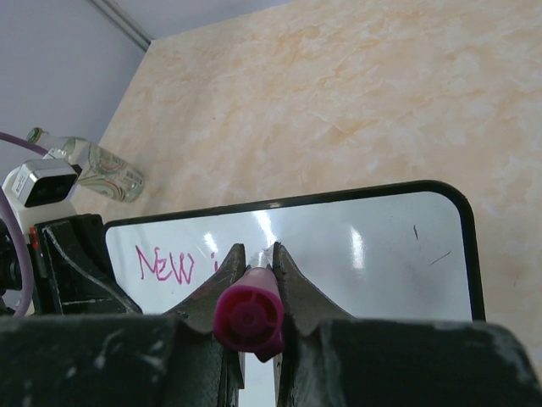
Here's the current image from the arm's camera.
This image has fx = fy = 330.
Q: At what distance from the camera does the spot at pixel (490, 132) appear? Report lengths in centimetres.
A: 29.8 centimetres
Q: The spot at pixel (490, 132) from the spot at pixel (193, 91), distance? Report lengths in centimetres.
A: 46.8 centimetres
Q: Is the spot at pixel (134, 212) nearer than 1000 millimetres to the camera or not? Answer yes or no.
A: yes
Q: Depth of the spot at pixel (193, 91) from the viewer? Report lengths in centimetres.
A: 59.1 centimetres
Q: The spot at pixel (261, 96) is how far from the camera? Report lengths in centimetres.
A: 48.7 centimetres
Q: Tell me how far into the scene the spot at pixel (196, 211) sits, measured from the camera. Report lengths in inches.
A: 9.6 inches
